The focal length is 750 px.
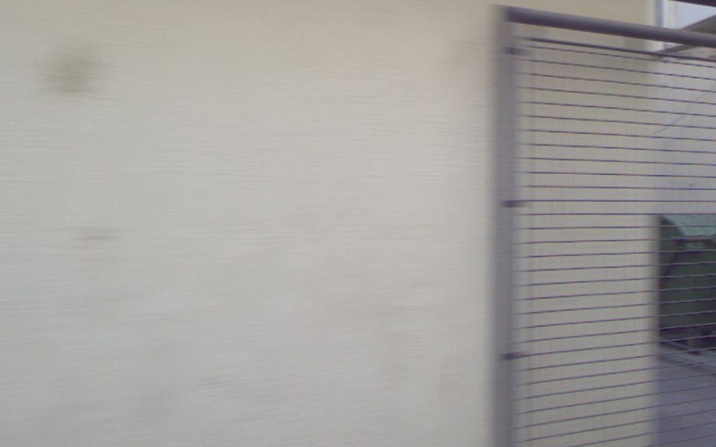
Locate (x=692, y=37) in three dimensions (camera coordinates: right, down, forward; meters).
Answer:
(1.23, -0.66, 2.62)

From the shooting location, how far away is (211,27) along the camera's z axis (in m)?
2.14

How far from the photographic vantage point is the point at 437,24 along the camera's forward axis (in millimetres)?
2380

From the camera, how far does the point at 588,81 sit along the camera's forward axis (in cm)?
256

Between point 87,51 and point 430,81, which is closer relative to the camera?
point 87,51

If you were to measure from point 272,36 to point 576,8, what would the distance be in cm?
109

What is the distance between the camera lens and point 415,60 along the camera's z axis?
7.79 feet

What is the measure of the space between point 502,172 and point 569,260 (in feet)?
1.40

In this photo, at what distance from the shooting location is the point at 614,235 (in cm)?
263

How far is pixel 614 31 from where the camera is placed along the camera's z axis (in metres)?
2.55

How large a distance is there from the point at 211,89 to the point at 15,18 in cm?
51

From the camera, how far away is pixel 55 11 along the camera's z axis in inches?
79.1

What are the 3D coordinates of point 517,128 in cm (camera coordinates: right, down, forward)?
(55, -31, 250)

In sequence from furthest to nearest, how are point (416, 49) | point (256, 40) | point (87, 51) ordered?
point (416, 49) → point (256, 40) → point (87, 51)

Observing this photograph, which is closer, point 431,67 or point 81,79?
point 81,79

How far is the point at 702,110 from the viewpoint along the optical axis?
9.22 meters

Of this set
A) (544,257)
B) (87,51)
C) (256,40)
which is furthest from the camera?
(544,257)

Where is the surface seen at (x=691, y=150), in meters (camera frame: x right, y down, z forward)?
(4.36, -0.91, 9.41)

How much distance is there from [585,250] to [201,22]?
1.47 meters

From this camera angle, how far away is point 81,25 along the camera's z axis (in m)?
2.03

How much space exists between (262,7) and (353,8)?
0.90 feet

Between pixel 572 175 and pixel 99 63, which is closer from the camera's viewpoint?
pixel 99 63

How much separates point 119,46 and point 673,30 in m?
1.86
